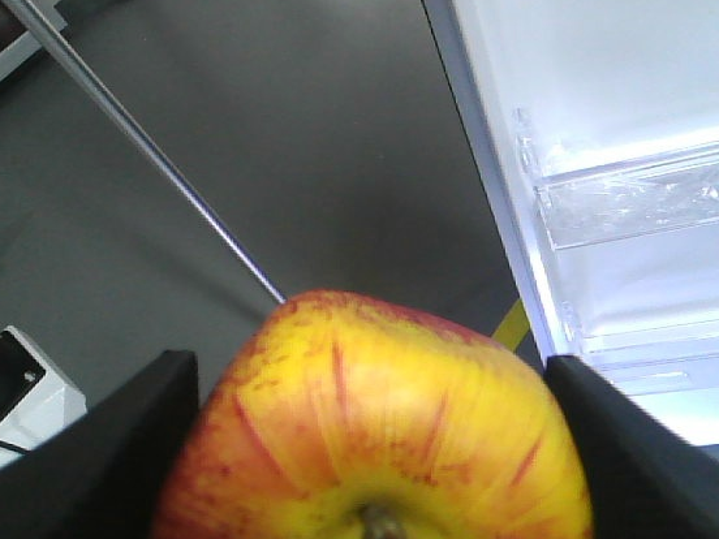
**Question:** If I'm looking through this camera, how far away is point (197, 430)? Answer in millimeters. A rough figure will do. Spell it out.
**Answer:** Ninety-six millimetres

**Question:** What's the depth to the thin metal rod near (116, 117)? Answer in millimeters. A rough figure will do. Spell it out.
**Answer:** Eight hundred thirty-four millimetres

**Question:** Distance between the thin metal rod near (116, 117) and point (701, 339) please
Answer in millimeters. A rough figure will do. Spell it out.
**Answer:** Seven hundred forty-one millimetres

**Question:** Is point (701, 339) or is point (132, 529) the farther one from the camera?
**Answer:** Point (701, 339)

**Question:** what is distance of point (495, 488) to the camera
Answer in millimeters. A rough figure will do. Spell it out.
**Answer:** Eighty-seven millimetres

